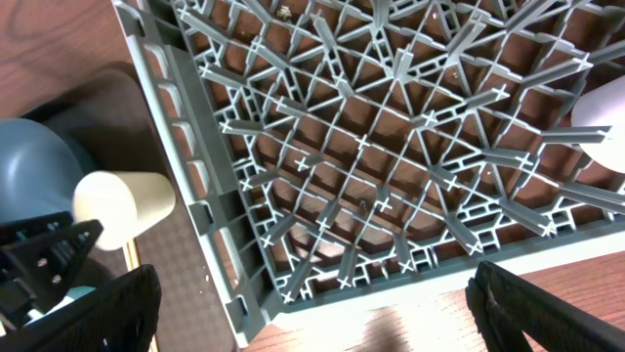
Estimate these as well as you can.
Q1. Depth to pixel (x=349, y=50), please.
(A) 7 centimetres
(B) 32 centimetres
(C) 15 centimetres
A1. (B) 32 centimetres

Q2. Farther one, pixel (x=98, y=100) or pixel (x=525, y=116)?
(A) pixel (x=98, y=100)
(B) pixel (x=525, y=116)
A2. (A) pixel (x=98, y=100)

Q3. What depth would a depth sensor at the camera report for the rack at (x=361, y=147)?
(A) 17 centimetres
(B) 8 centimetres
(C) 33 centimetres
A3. (C) 33 centimetres

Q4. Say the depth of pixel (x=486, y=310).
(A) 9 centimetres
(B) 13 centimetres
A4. (A) 9 centimetres

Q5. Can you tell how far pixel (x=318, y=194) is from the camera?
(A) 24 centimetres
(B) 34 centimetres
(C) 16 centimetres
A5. (B) 34 centimetres

